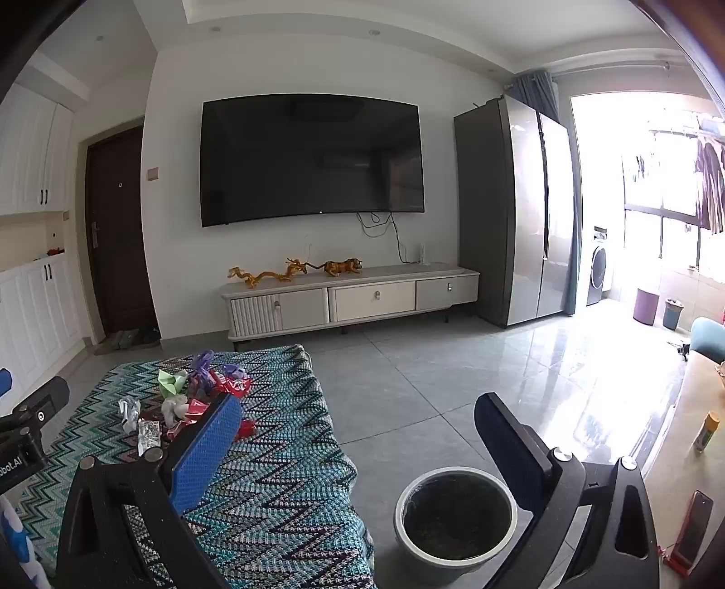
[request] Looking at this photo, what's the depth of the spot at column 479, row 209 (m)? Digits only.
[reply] 1.92
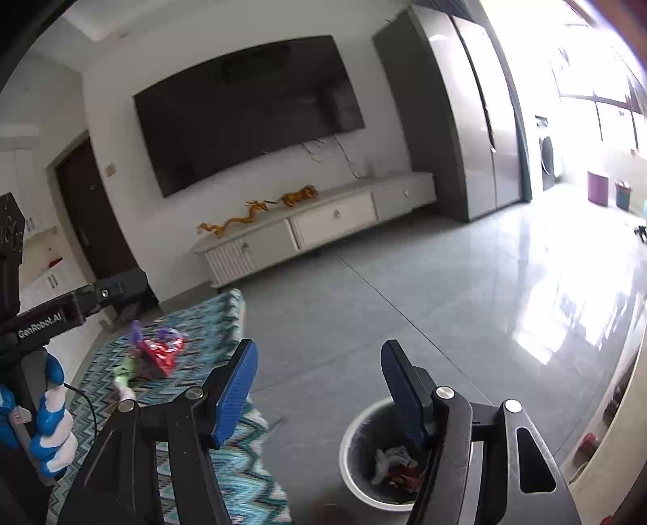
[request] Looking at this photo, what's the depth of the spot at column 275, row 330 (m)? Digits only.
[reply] 1.22
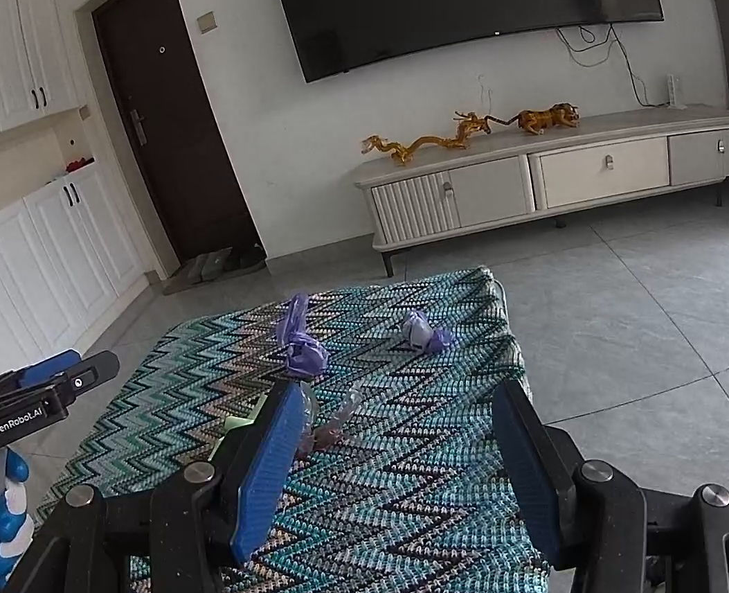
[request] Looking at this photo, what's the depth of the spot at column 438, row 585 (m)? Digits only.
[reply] 0.24
